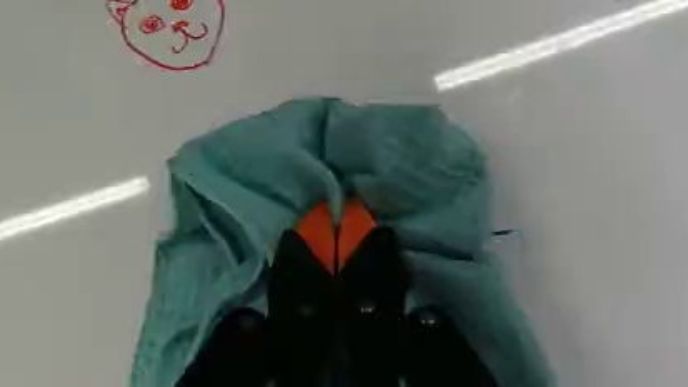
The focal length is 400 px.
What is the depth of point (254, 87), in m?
0.253
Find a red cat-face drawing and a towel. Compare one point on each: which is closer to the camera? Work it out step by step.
Red cat-face drawing: at (172, 25), depth ≈ 27.5 cm
Towel: at (245, 179), depth ≈ 19.2 cm
Depths: 19.2 < 27.5
Answer: towel
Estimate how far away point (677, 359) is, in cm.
18.2
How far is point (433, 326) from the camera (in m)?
0.120
